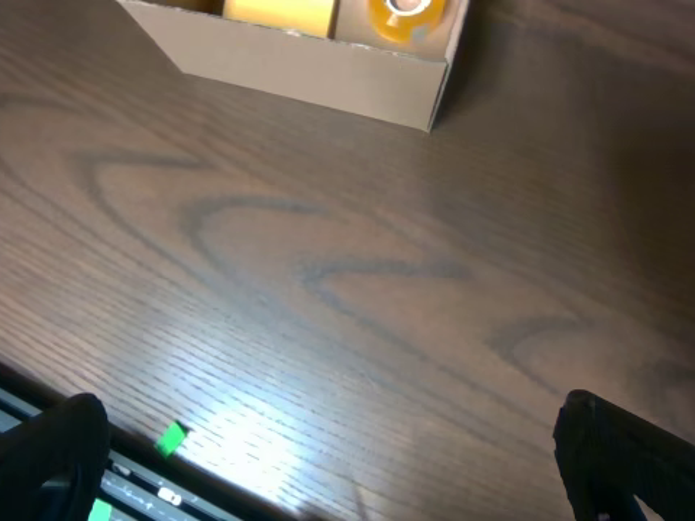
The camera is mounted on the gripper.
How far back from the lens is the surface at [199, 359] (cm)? 32.9 cm.
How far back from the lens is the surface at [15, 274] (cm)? 34.3 cm.
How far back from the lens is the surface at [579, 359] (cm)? 31.4 cm.
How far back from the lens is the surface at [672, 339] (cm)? 31.2 cm.
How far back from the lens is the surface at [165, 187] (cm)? 34.2 cm.
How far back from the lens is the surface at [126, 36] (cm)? 35.4 cm.
